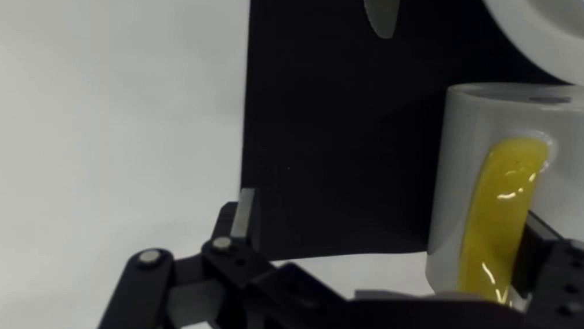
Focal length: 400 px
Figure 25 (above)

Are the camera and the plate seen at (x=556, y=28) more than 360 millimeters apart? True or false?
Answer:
false
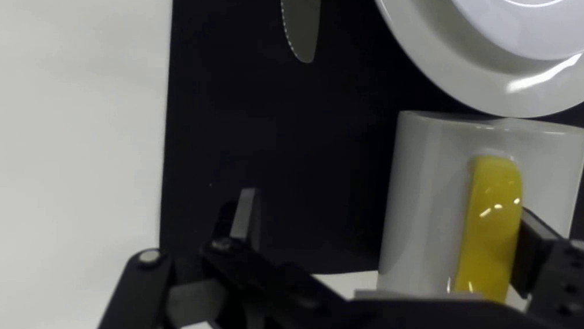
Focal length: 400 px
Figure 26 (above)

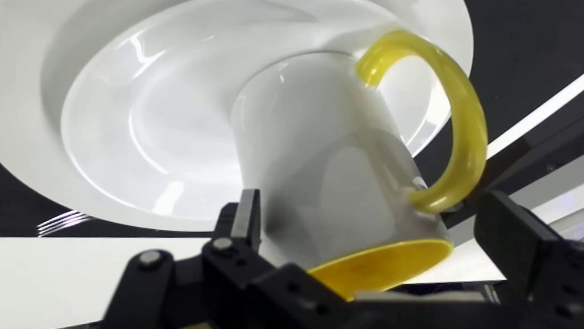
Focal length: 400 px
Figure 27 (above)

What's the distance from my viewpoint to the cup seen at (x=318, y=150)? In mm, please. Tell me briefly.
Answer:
Maybe 160 millimeters.
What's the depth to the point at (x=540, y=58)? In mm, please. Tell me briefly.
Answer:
238 millimeters or so.
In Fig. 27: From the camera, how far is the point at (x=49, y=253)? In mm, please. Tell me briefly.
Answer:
About 355 millimeters from the camera.
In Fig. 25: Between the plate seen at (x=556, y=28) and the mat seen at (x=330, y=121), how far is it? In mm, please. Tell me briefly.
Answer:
Just about 115 millimeters.
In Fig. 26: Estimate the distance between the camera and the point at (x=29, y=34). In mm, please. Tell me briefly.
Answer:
Somewhere near 157 millimeters.
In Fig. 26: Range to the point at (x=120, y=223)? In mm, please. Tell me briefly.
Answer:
187 millimeters or so.
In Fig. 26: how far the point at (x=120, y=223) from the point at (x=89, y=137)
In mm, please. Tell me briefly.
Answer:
Straight line: 43 millimeters.
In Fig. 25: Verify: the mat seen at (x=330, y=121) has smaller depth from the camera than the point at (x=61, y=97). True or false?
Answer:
false
